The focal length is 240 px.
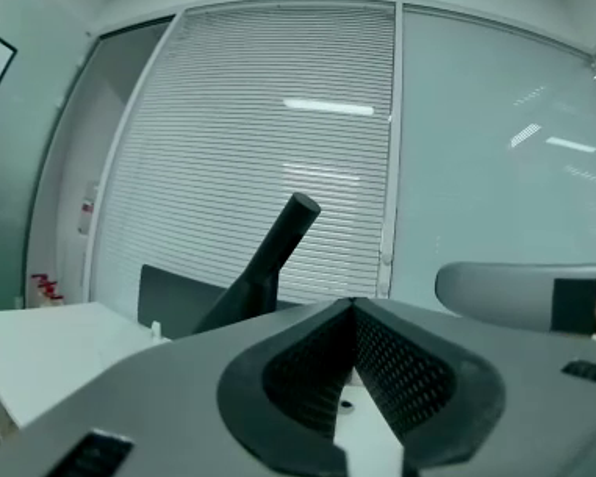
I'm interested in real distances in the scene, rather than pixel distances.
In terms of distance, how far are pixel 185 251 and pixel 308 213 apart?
71.1 centimetres

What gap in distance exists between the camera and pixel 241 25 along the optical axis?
2.857 feet

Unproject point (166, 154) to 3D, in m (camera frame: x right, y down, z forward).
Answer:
(-0.555, -0.323, 0.903)

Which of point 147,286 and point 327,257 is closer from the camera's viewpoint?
point 327,257

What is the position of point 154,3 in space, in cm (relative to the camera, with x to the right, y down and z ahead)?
(-102.2, -138.9, 97.1)

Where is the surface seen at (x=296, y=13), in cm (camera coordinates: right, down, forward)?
(-6.0, -105.5, 81.7)

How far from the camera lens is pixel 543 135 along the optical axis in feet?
1.88

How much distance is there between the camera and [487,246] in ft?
2.13

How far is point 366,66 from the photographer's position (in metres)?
0.74

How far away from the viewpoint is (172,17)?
3.165 feet

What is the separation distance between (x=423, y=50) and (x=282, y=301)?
3.697ft

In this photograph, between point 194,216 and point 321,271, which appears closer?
point 321,271

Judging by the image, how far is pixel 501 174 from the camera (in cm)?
63.1

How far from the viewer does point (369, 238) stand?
743mm

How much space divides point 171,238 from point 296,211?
747 mm

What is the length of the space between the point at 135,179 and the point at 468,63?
1.52 meters

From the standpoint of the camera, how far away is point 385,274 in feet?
2.31

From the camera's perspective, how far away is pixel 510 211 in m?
0.63

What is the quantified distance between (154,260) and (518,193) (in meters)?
1.39

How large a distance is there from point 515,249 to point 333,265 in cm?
64.7

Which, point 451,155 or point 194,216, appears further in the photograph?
point 194,216
